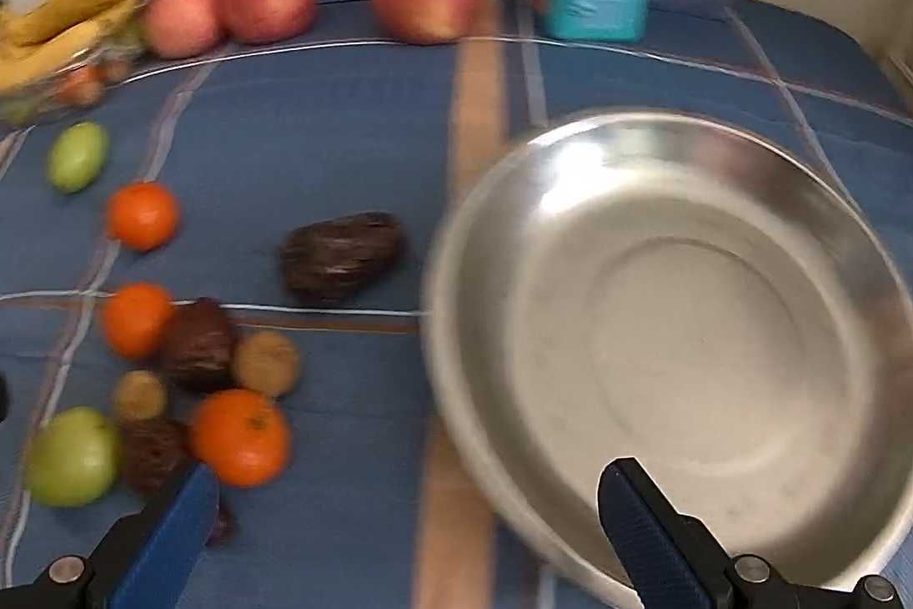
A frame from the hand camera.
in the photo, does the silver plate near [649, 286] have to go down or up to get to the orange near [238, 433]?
Down.
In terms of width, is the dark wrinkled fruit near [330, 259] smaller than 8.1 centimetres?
Yes.
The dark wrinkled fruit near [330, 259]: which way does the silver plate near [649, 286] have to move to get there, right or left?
Left.
